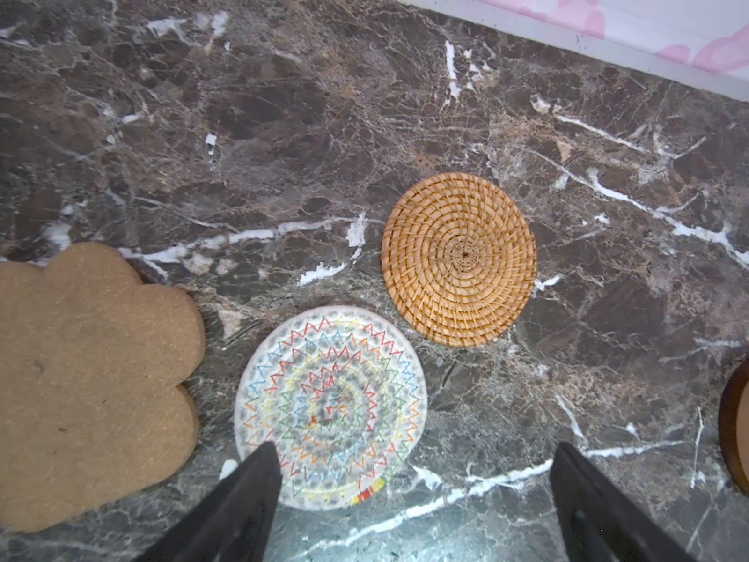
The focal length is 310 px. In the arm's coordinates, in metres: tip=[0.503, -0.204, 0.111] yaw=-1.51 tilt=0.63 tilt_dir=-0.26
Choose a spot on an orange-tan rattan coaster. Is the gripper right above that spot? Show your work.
Orange-tan rattan coaster: pixel (457, 242)
Where the gripper would land: (373, 394)
Error right in the picture: about 0.054 m
Error up in the picture: about 0.088 m
Picture right, in the arm's axes = (cos(yaw), sin(yaw)) = (cos(-1.51), sin(-1.51)) = (0.061, -0.998)
Picture up, in the arm's axes = (-sin(yaw), cos(yaw)) = (0.998, 0.061)
Move = error right * picture right + error up * picture up = 0.054 * (0.061, -0.998) + 0.088 * (0.998, 0.061) = (0.091, -0.049) m
Target = tip + move = (0.503, -0.204) + (0.091, -0.049) = (0.594, -0.253) m
Distance to move = sqrt(0.091^2 + (-0.049)^2) = 0.103 m
Lined up (within 0.02 m)? 0.103 >= 0.02, so no
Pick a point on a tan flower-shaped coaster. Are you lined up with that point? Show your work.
Tan flower-shaped coaster: pixel (92, 342)
Where the gripper would land: (373, 394)
Error right in the picture: about -0.140 m
Error up in the picture: about 0.030 m
Picture right, in the arm's axes = (cos(yaw), sin(yaw)) = (cos(-1.51), sin(-1.51)) = (0.061, -0.998)
Picture up, in the arm's axes = (-sin(yaw), cos(yaw)) = (0.998, 0.061)
Move = error right * picture right + error up * picture up = -0.140 * (0.061, -0.998) + 0.030 * (0.998, 0.061) = (0.021, 0.142) m
Target = tip + move = (0.503, -0.204) + (0.021, 0.142) = (0.524, -0.062) m
Distance to move = sqrt(0.021^2 + 0.142^2) = 0.144 m
Lined up (within 0.02 m)? 0.144 >= 0.02, so no
